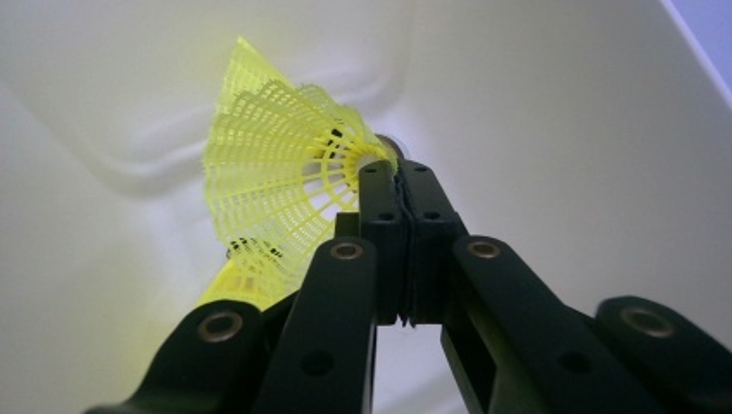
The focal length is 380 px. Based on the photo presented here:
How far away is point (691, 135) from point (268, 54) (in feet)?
0.60

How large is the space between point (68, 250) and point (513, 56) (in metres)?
0.22

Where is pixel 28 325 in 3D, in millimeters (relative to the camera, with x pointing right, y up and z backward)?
(-164, -57, -181)

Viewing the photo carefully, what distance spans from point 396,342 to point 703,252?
5.49 inches

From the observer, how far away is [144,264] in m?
0.19

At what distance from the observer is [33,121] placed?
0.14 meters

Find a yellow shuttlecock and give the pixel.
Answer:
[282, 185]

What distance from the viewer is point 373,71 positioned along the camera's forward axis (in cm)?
23.0

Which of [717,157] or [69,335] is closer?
[717,157]

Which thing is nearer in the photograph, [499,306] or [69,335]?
[499,306]

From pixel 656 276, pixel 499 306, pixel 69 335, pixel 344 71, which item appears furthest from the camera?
pixel 344 71

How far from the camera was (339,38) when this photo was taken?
208 mm

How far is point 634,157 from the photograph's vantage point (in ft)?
0.36

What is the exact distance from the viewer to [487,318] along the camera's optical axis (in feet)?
0.20

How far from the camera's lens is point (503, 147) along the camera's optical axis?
0.17 m

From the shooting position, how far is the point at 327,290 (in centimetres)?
6.8

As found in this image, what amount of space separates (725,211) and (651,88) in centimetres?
3.6

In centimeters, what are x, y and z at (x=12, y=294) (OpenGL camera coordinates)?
(-16.5, -4.1, -17.4)
